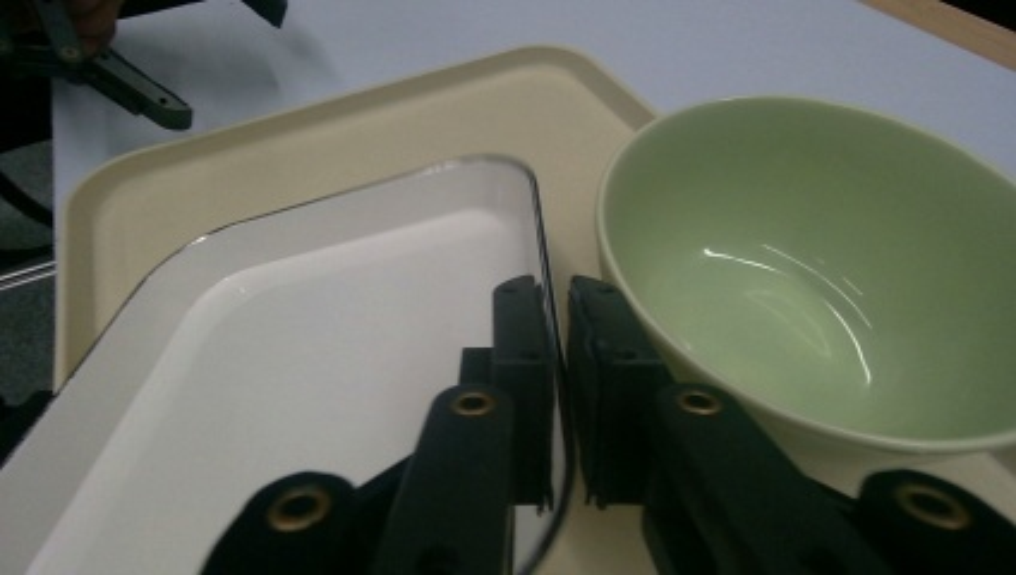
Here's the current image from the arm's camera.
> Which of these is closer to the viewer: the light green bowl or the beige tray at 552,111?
The light green bowl.
